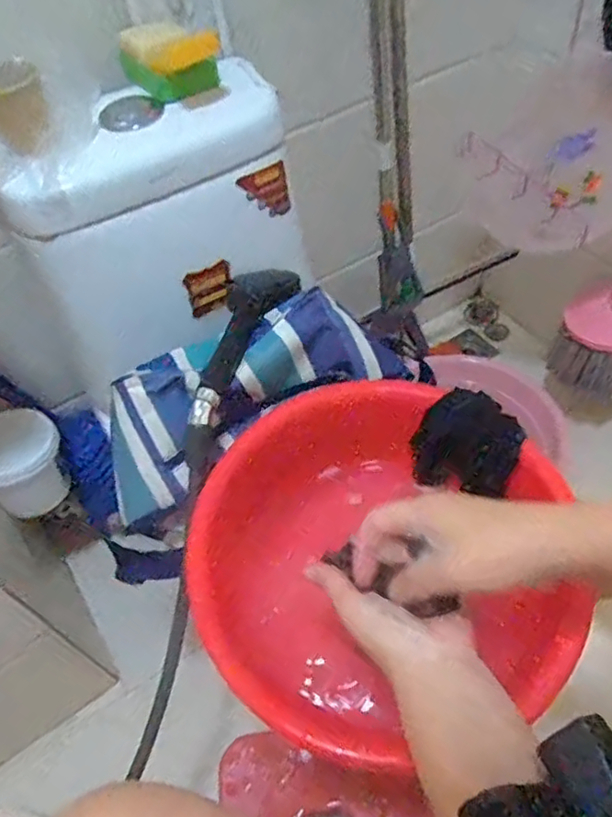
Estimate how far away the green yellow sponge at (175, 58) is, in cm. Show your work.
Edge pixels: (119, 49), (220, 49)
Actual size ≈ 11.0 cm
Size in the image = 220 − 119 = 101 px
Focal length ≈ 600 px
Depth = focal length × actual size ÷ size in the image = 600 × 11.0 ÷ 101 = 65.3 cm
